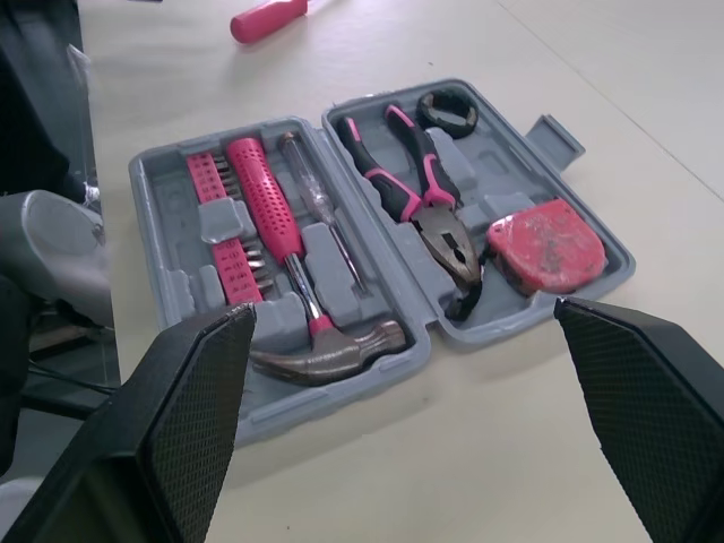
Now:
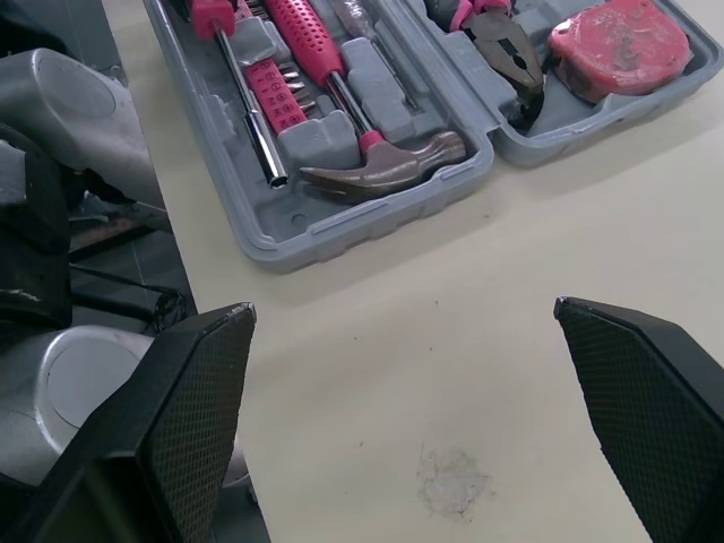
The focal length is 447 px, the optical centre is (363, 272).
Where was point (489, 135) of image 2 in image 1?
[427, 326]
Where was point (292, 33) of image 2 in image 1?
[259, 214]
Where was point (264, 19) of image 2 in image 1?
[236, 199]
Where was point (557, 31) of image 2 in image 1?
[493, 228]
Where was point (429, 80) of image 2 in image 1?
[377, 269]
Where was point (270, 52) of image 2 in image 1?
[237, 232]
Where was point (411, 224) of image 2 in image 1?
[352, 406]
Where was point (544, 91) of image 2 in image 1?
[482, 280]
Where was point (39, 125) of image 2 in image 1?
[18, 260]
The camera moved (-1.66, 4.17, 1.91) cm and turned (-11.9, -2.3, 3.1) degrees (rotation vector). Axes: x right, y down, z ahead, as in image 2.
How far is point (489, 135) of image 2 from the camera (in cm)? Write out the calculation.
In image 1: (427, 326)
Lens distortion: small
Without the rotation = (427, 326) rotated by (11.9, 2.3, -3.1) degrees = (446, 229)
Parallax in y = 229 − 135 = 94 px
Pixels from centre = 229 − 272 = -43 px
Depth = (focal length × move down − pixels from centre × move ahead) ÷ parallax = (447 × 4.17 − (-43) × 1.91) ÷ 94 = (1863.99 − (-82.13)) ÷ 94 = 1946.12 ÷ 94 = 20.7 cm
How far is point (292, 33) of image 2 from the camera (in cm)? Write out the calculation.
In image 1: (259, 214)
Lens distortion: small
Without the rotation = (259, 214) rotated by (11.9, 2.3, -3.1) degrees = (268, 122)
Parallax in y = 122 − 33 = 89 px
Pixels from centre = 122 − 272 = -150 px
Depth = (focal length × move down − pixels from centre × move ahead) ÷ parallax = (447 × 4.17 − (-150) × 1.91) ÷ 89 = (1863.99 − (-286.5)) ÷ 89 = 2150.49 ÷ 89 = 24.2 cm
